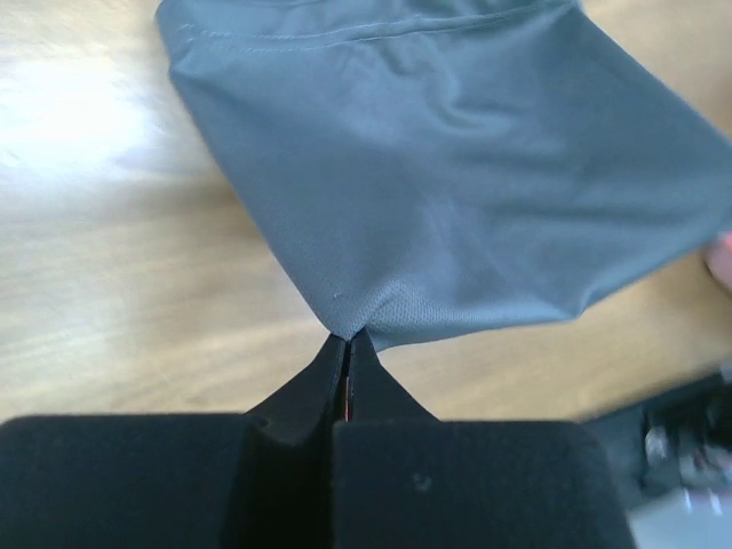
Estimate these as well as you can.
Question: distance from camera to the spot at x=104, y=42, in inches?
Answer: 8.1 inches.

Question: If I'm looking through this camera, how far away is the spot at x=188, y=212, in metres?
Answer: 0.235 metres.

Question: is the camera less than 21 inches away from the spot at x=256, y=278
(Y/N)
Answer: Y.

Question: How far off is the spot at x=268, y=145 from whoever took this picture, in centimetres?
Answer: 20.5 centimetres.

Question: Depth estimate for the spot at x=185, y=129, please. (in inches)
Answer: 8.9 inches.

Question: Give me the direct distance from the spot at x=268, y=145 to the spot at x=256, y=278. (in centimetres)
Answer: 8.2 centimetres.

